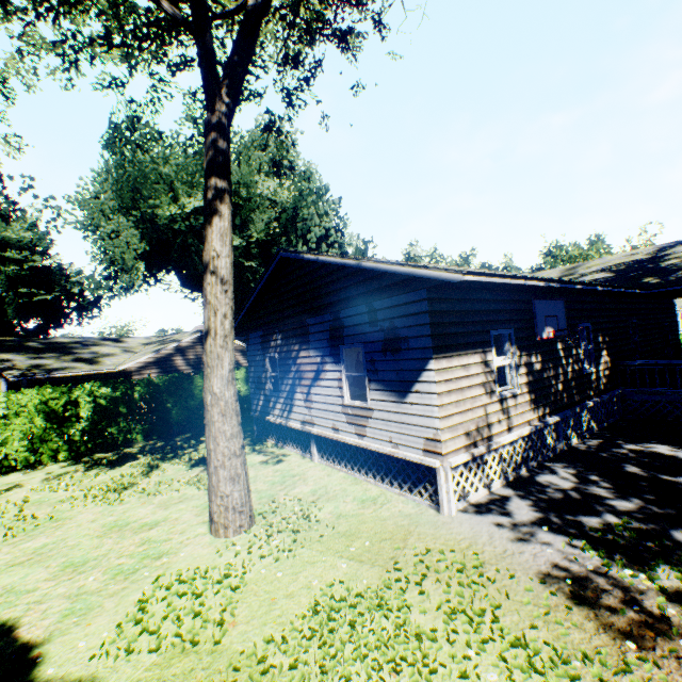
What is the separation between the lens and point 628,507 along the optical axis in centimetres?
637

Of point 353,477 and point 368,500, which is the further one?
point 353,477

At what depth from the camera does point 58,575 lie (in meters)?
5.90

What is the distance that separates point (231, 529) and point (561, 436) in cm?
888

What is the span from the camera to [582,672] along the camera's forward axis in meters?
3.40

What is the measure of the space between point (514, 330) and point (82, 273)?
174ft

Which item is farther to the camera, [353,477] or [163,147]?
[163,147]

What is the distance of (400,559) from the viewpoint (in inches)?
215

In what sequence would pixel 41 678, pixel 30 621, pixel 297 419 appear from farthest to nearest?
pixel 297 419 → pixel 30 621 → pixel 41 678

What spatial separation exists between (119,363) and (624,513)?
22.2 m

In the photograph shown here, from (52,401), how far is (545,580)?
1657cm

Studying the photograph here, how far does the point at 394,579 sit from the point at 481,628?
1.27m

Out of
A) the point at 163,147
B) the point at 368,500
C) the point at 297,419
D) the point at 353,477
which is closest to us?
the point at 368,500

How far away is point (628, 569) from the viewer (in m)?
4.72

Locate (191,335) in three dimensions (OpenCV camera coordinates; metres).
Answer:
(-10.21, -0.40, 23.25)

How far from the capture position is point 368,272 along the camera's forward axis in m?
8.12

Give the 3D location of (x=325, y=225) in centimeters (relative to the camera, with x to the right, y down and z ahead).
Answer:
(-121, -904, 2667)

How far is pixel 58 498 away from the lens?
968cm

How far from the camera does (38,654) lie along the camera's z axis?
425cm

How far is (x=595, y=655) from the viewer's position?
3.57 m

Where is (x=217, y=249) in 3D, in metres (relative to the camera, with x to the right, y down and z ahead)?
(-2.53, -1.87, 7.00)

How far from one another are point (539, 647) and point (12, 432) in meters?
16.8

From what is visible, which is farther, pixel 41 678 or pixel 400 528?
pixel 400 528
